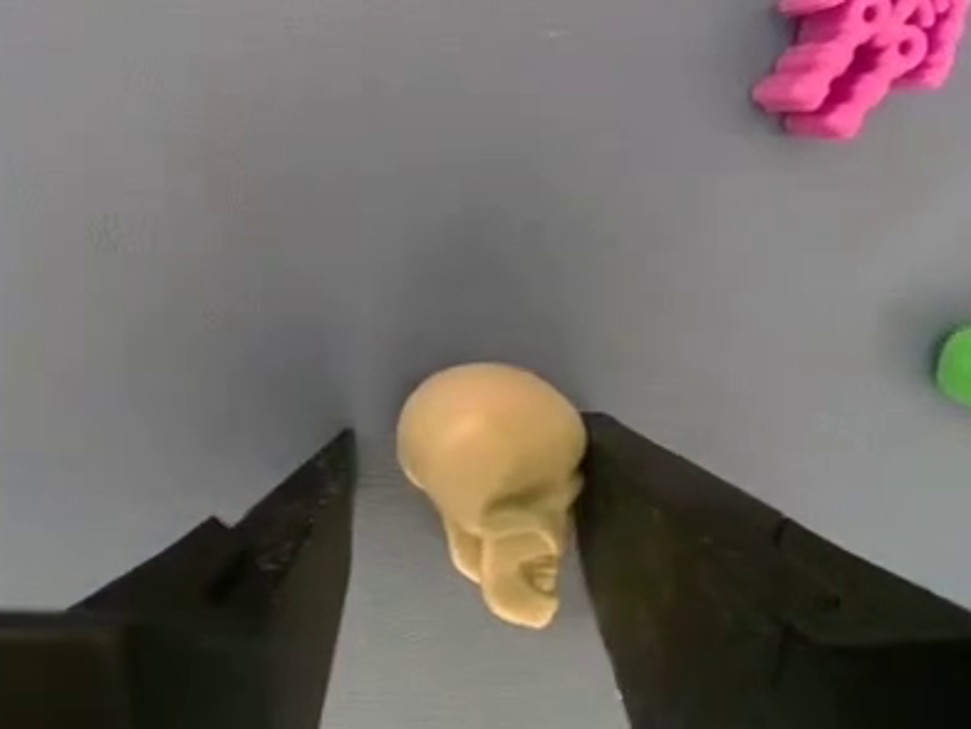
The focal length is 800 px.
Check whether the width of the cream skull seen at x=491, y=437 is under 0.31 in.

no

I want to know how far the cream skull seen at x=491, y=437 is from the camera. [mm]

92

